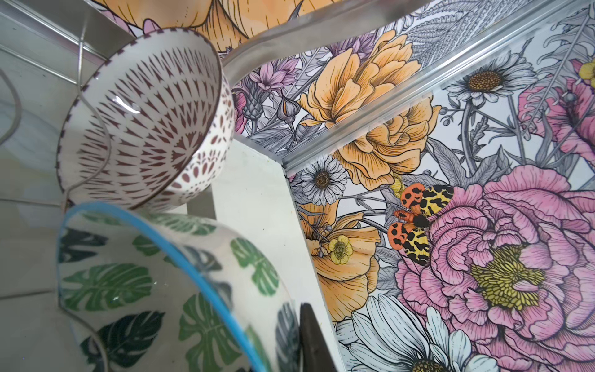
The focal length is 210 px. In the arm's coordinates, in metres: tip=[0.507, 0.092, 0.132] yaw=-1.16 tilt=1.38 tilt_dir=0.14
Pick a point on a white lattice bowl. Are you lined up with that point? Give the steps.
White lattice bowl: at (158, 92)
Spot straight below the gripper: (205, 337)
Gap right in the picture ≈ -0.092 m
Gap up in the picture ≈ 0.134 m
Picture right, in the arm's axes = (cos(yaw), sin(yaw)) = (cos(-1.16), sin(-1.16)) = (0.399, -0.917)
Picture up, in the arm's axes = (-sin(yaw), cos(yaw)) = (0.917, 0.399)
Move = gap right × picture right + gap up × picture up = -0.092 × (0.399, -0.917) + 0.134 × (0.917, 0.399) = (0.086, 0.138) m
Target = tip + move = (0.507, 0.092) + (0.086, 0.138) = (0.593, 0.230) m
Length of the move = √(0.086² + 0.138²) = 0.163 m
Lined up (within 0.02 m)? 0.163 ≥ 0.02, so no
